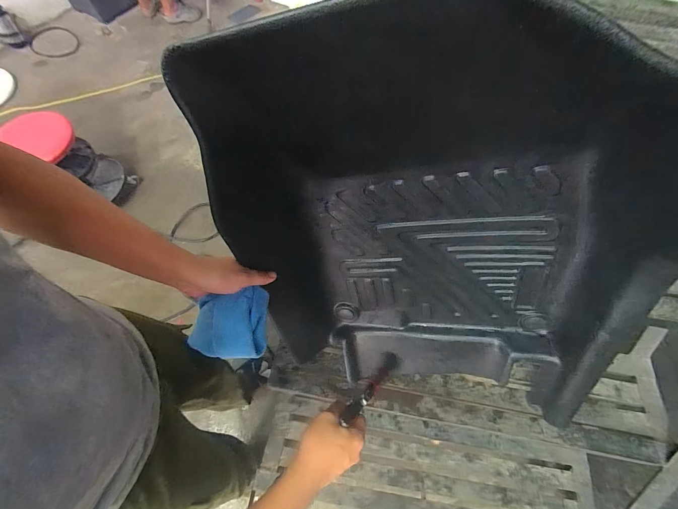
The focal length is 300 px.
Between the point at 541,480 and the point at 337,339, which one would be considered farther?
the point at 541,480

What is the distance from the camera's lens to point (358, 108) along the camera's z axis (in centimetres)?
34.3

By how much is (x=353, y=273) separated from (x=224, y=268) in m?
0.294

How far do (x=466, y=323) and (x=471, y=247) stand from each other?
0.735ft

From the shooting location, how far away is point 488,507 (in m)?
0.889

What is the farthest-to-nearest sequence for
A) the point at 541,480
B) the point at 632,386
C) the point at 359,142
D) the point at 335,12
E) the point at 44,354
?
the point at 541,480, the point at 632,386, the point at 359,142, the point at 44,354, the point at 335,12

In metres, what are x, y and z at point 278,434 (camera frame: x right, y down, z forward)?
(-0.190, 0.569, 0.960)

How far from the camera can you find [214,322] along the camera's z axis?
0.476m

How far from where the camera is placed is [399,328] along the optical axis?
2.417 ft

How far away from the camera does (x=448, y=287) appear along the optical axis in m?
0.639

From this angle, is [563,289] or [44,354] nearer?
[44,354]

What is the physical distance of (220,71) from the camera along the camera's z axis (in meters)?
0.296

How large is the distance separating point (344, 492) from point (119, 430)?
31.25 inches

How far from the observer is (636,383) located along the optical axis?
80.9cm

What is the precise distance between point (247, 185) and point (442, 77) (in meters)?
0.348

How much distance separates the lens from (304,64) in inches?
10.84

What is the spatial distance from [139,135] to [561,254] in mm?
2141

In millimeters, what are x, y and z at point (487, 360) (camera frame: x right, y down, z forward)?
(339, 241, 694)

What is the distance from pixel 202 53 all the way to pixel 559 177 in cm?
46.5

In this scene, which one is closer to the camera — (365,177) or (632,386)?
(365,177)

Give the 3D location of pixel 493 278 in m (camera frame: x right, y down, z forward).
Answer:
(0.303, 0.048, 0.596)

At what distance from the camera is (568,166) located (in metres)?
0.412

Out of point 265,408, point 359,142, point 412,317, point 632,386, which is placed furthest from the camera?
point 265,408
